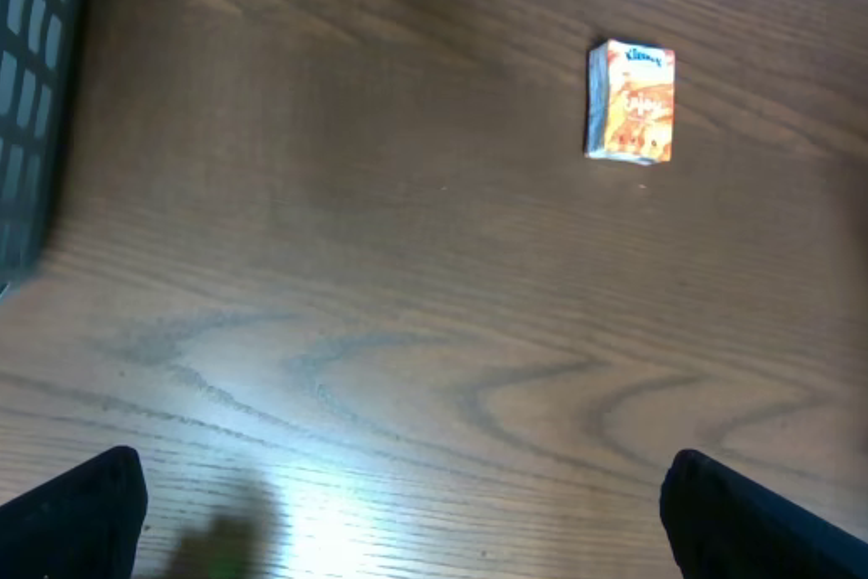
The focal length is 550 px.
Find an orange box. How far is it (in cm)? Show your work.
Pixel: (632, 99)
Edge pixels: (629, 160), (631, 42)
Size in the image = sqrt((631 - 629)^2 + (160 - 42)^2) = 118 px
Actual size: about 7.6 cm
Distance = focal length * actual size / size in the image = 550 * 7.6 / 118 = 35.4 cm
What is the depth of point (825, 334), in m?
0.42
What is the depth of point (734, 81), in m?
0.40
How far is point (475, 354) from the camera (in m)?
0.37
